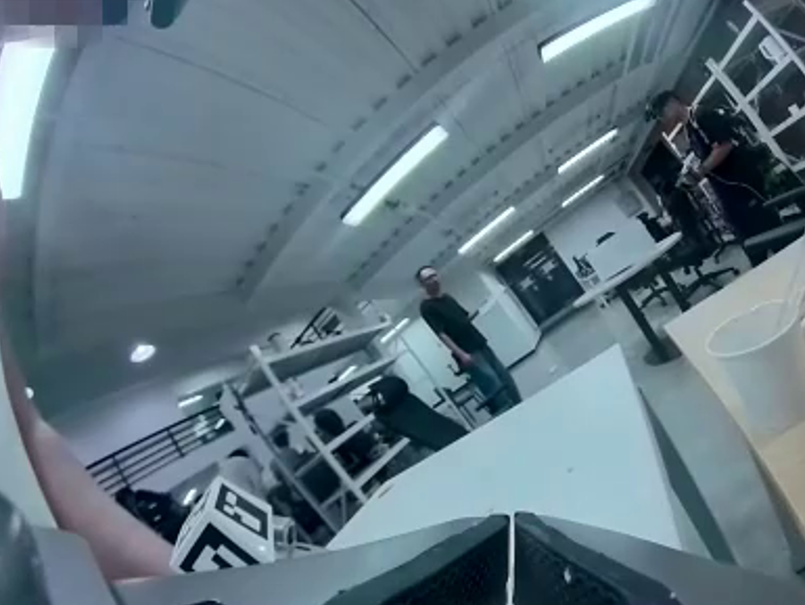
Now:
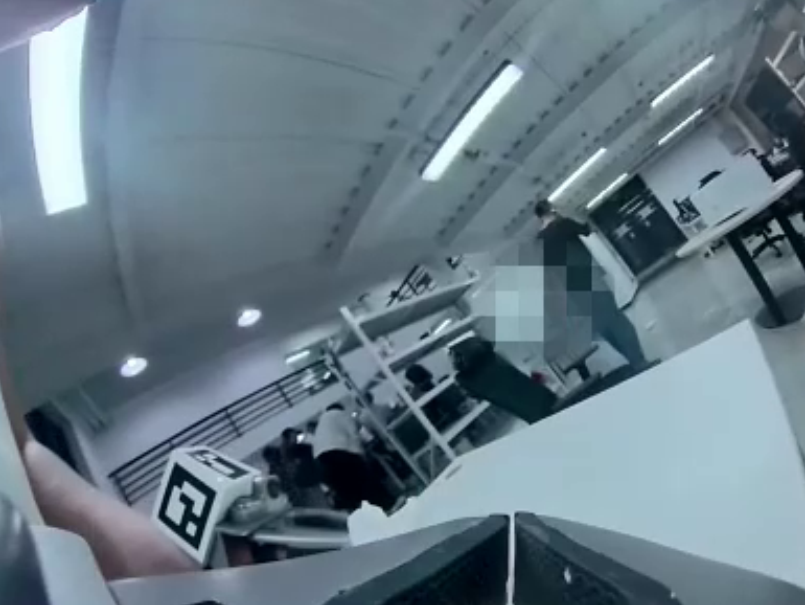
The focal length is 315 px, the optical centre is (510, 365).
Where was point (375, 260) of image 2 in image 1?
[285, 300]
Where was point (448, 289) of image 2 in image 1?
[360, 333]
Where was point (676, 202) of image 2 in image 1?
[575, 258]
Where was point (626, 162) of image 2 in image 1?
[532, 220]
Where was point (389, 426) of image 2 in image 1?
[297, 472]
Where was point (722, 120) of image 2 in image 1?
[620, 186]
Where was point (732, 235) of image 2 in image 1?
[623, 288]
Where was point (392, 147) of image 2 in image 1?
[316, 189]
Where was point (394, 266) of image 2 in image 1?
[302, 307]
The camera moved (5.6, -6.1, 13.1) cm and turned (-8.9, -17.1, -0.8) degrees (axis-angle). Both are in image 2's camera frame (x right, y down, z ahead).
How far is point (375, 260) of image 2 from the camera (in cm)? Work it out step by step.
In image 1: (285, 300)
Lens distortion: too large to triangulate
Depth: about 383.6 cm
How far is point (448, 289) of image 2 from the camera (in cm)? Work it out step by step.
In image 1: (360, 333)
Lens distortion: too large to triangulate
Depth: about 330.6 cm
